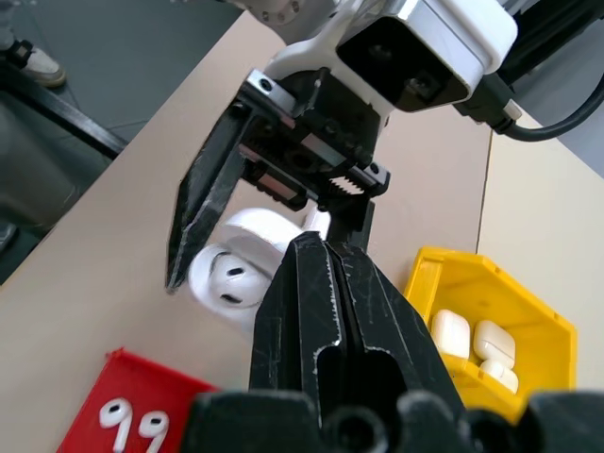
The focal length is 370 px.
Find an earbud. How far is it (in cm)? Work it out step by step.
Position in the image: (116, 412)
Opposite edges: (101, 425), (129, 425)
Size in pixels = 129 - 101 = 28 px
Physical size: about 1.7 cm
Distance = focal length * physical size / size in pixels = 370 * 1.7 / 28 = 22.5 cm
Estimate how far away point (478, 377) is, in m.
0.297
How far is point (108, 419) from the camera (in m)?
0.232
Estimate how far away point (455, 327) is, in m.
0.361
